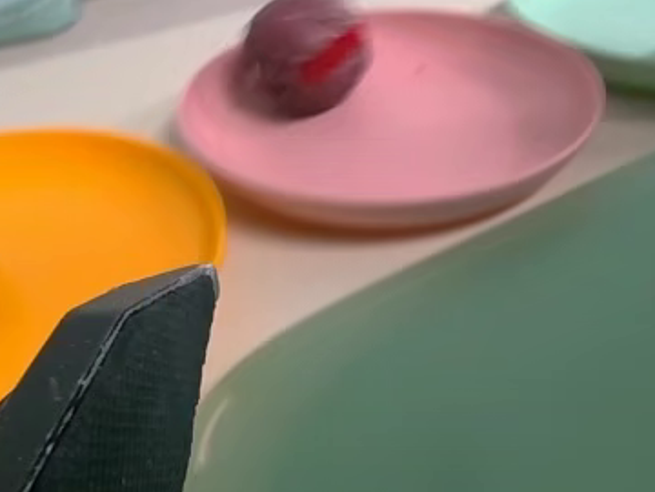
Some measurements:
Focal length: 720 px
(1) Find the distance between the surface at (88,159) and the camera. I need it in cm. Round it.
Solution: Approximately 32cm.
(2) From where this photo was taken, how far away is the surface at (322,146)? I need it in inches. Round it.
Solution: Estimated at 13in.
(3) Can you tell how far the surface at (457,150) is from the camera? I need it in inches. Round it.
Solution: The camera is 13in from the surface at (457,150).
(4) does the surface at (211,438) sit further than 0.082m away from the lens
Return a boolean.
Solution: true
